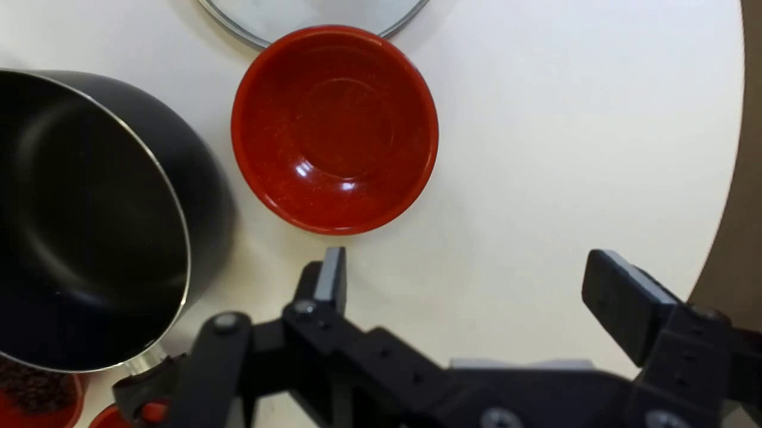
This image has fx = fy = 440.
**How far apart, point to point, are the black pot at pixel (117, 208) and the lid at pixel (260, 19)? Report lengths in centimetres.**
23.3 centimetres

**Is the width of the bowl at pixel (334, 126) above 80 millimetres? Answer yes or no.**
Yes

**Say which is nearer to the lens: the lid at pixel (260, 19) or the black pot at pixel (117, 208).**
The lid

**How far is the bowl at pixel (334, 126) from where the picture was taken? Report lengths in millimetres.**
381 millimetres

